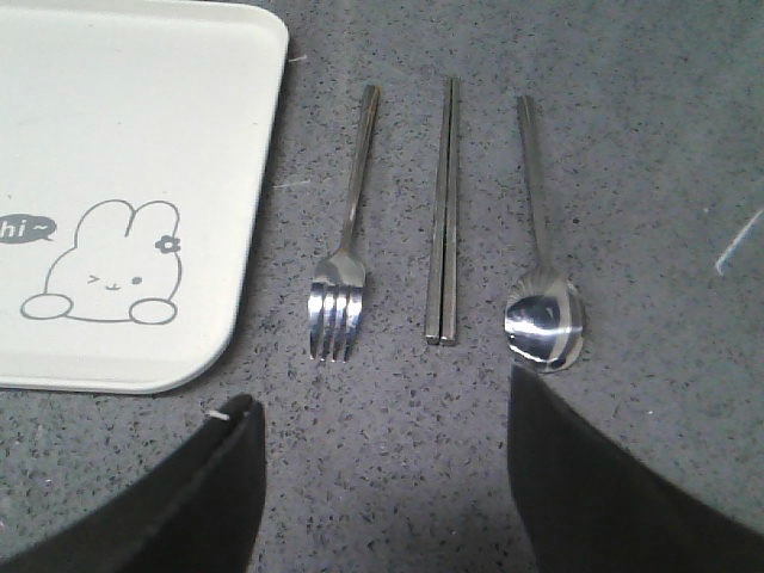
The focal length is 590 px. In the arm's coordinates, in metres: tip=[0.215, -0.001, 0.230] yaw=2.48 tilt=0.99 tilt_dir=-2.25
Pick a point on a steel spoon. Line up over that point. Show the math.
Steel spoon: pixel (543, 318)
Going straight down, the gripper lands at: (387, 557)
Offset right in the image ≈ 0.073 m
Offset up in the image ≈ 0.098 m
Image right, in the arm's axes = (cos(yaw), sin(yaw)) = (cos(2.48), sin(2.48)) = (-0.789, 0.614)
Image up, in the arm's axes = (-sin(yaw), cos(yaw)) = (-0.614, -0.789)
Move = offset right × image right + offset up × image up = 0.073 × (-0.789, 0.614) + 0.098 × (-0.614, -0.789) = (-0.118, -0.033) m
Goal = tip + move = (0.215, -0.001) + (-0.118, -0.033) = (0.097, -0.034) m
Distance to move = √((-0.118)² + (-0.033)²) = 0.123 m
Already lined up (within 0.02 m)? 0.123 ≥ 0.02, so no
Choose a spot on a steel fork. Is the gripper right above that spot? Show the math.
Steel fork: pixel (346, 239)
Going straight down, the gripper lands at: (387, 557)
Offset right in the image ≈ -0.017 m
Offset up in the image ≈ 0.141 m
Image right, in the arm's axes = (cos(yaw), sin(yaw)) = (cos(2.48), sin(2.48)) = (-0.789, 0.614)
Image up, in the arm's axes = (-sin(yaw), cos(yaw)) = (-0.614, -0.789)
Move = offset right × image right + offset up × image up = -0.017 × (-0.789, 0.614) + 0.141 × (-0.614, -0.789) = (-0.073, -0.122) m
Goal = tip + move = (0.215, -0.001) + (-0.073, -0.122) = (0.142, -0.123) m
Distance to move = √((-0.073)² + (-0.122)²) = 0.142 m
Lined up (within 0.02 m)? 0.142 ≥ 0.02, so no
